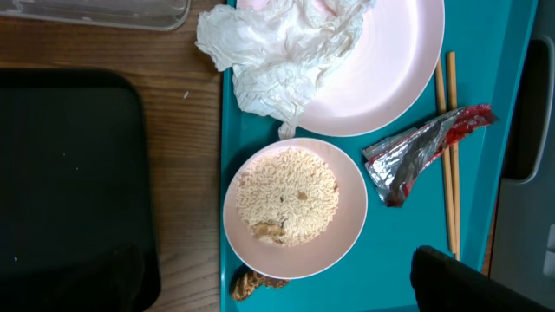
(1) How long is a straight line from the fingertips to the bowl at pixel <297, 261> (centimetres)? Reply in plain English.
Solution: 16.6 cm from the fingertips.
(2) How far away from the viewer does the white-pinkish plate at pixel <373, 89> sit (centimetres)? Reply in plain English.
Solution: Approximately 26.4 cm.
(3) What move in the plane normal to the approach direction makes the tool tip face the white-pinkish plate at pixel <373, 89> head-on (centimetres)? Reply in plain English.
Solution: The offset is 9.0 cm right and 1.3 cm up.
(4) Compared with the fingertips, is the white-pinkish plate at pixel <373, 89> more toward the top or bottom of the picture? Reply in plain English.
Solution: The white-pinkish plate at pixel <373, 89> is nearer the top of the picture than the fingertips.
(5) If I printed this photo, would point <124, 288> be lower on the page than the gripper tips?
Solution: Yes.
